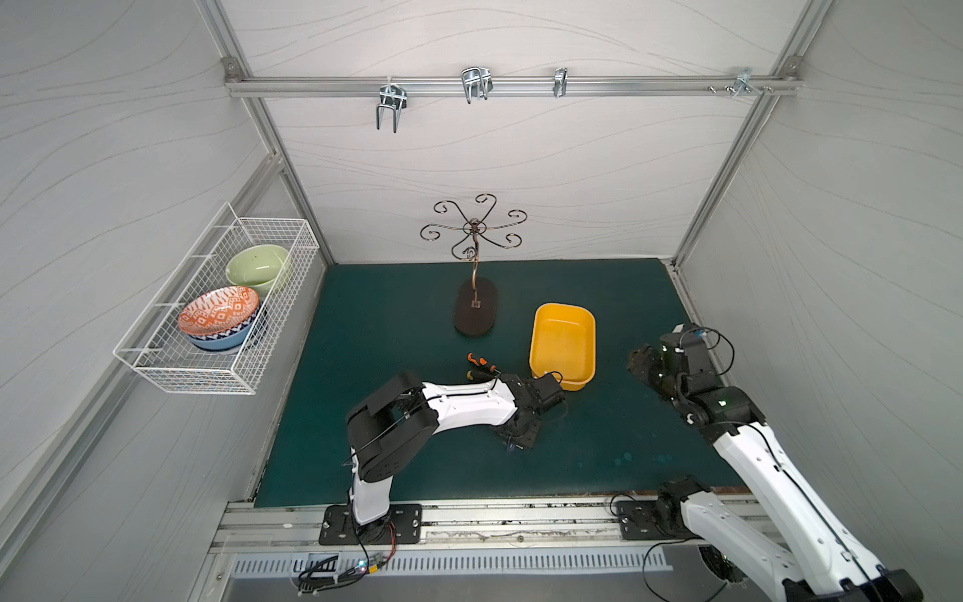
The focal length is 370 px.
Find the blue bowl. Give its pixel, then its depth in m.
(233, 338), 0.581 m
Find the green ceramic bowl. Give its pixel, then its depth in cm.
(258, 266), 75.0 cm
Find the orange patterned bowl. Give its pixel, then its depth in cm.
(230, 306), 65.7 cm
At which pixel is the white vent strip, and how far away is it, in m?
(571, 560), 0.716 m
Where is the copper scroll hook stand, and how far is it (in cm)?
(466, 248), 79.8 cm
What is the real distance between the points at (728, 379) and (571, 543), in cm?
63.1
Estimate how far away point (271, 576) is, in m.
0.705
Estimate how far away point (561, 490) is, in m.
0.797
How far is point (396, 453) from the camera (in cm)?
45.7
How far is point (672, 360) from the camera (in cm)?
59.1
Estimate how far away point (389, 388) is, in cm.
50.9
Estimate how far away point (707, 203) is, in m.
1.072
